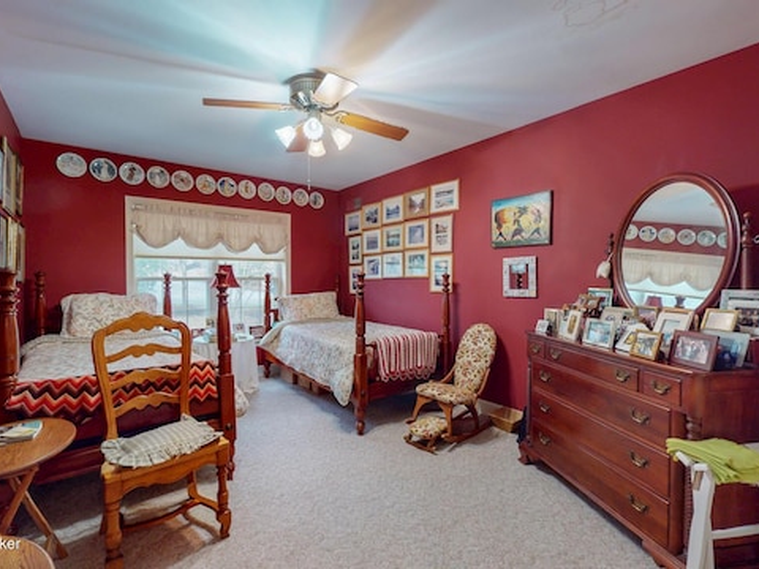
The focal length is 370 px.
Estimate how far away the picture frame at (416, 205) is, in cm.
435.5
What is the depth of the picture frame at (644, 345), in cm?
184.2
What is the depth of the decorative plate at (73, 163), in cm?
380.8
